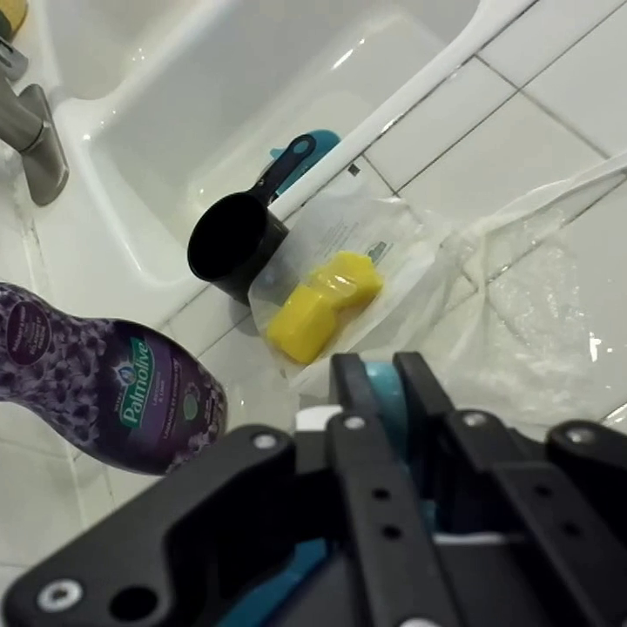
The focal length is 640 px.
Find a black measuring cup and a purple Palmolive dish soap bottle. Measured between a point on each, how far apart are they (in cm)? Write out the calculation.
Black measuring cup: pixel (238, 233), depth ≈ 50.9 cm
Purple Palmolive dish soap bottle: pixel (98, 373), depth ≈ 40.0 cm
Offset across the image ≈ 13.1 cm
Depth offset = 50.9 - 40.0 = 10.9 cm
Straight-line distance = √(offset across the image² + depth offset²) = √(13.1² + 10.9²) = 17.0 cm
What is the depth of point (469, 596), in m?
0.085
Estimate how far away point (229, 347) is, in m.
0.527
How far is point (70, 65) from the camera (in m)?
0.953
